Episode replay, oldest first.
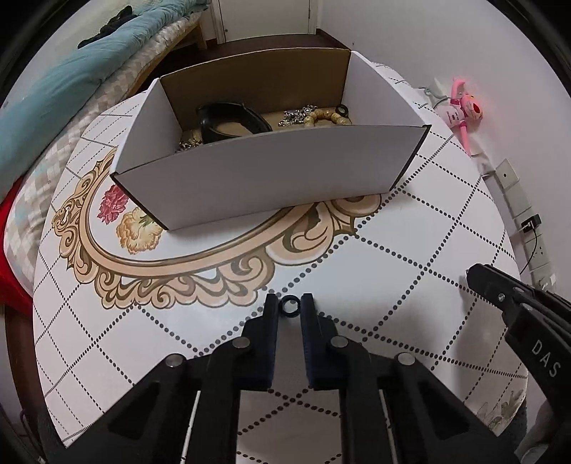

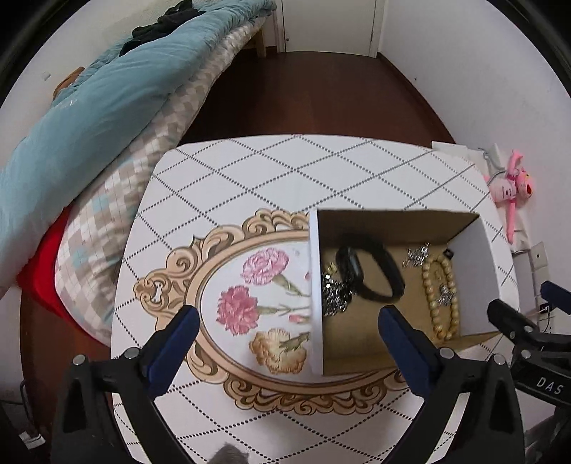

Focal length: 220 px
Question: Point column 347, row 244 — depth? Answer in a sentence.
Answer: Its depth is about 8.2 inches.

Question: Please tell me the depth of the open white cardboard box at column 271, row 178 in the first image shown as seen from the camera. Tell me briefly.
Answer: Maybe 4.7 inches.

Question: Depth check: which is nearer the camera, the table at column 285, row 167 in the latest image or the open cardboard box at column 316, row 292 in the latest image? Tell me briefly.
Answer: The open cardboard box, by the look of it.

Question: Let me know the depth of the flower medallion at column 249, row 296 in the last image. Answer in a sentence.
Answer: The flower medallion at column 249, row 296 in the last image sits about 8.1 inches away.

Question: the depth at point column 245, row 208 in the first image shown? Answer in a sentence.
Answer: It's roughly 5.6 inches from the lens.

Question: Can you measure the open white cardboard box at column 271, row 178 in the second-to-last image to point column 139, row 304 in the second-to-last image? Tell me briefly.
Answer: About 5.0 inches, straight-line.

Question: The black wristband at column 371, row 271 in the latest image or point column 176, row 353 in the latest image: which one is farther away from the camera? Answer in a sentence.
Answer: It's the black wristband at column 371, row 271 in the latest image.

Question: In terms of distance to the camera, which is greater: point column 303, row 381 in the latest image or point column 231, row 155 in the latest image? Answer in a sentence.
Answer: Point column 231, row 155 in the latest image, it's more distant.

